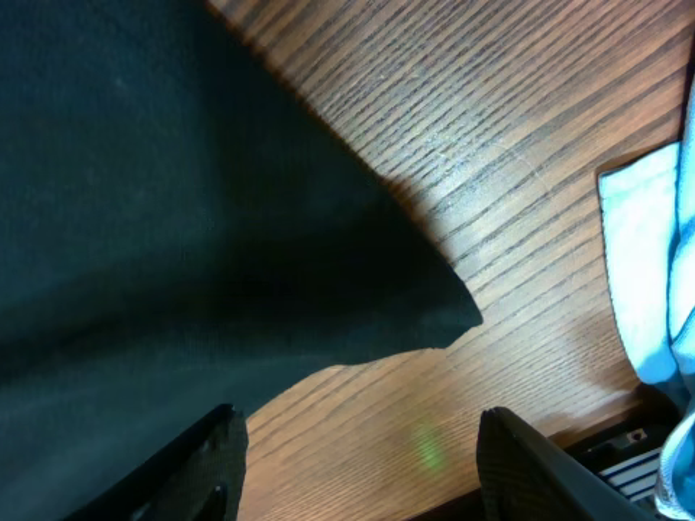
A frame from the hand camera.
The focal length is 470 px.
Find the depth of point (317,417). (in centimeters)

22.4 cm

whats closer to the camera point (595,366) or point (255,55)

Point (255,55)

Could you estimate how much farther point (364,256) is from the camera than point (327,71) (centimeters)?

4.0 cm

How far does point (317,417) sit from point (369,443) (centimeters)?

3.9 cm

